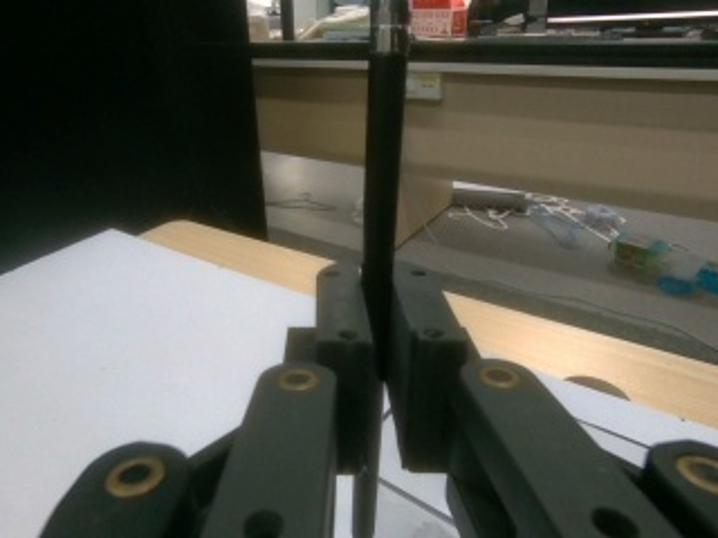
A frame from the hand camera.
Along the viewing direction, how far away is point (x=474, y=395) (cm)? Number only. 6.7
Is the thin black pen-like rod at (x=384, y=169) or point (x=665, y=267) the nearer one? thin black pen-like rod at (x=384, y=169)
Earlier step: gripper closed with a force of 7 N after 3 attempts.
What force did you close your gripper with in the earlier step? 7 N
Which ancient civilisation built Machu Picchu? The Inca
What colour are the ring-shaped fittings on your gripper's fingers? They are a brassy gold colour.
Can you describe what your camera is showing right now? My dark gripper jaws are holding a thin, upright black rod over a light wood table with a white surface on it, with another desk and some clutter on the floor behind.
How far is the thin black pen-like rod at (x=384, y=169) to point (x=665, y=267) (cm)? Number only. 182.5
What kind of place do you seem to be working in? I seem to be indoors, in a cluttered office or lab-like room.
